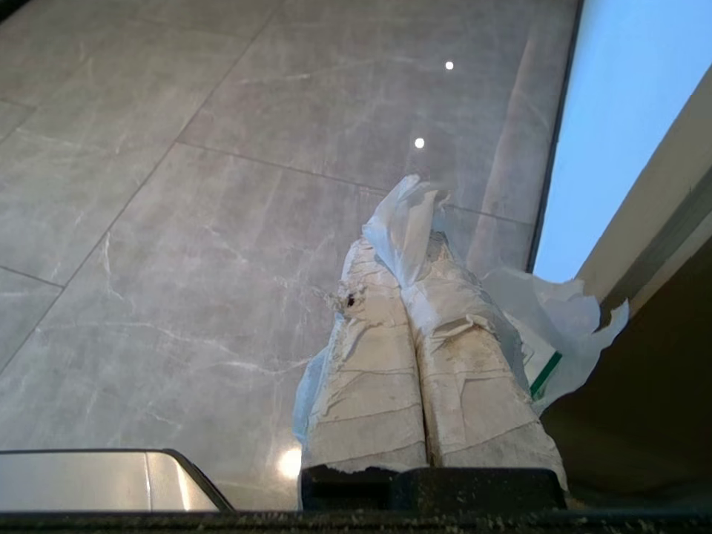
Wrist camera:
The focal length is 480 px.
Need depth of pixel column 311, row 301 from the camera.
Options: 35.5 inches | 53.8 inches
35.5 inches
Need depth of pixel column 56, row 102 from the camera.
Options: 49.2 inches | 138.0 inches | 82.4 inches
49.2 inches
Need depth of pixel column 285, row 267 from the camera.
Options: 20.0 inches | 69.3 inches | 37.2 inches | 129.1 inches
37.2 inches
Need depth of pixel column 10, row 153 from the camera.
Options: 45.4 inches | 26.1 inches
45.4 inches
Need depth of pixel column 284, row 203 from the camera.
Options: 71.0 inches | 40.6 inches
40.6 inches
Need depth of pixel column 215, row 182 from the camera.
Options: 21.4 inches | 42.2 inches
42.2 inches
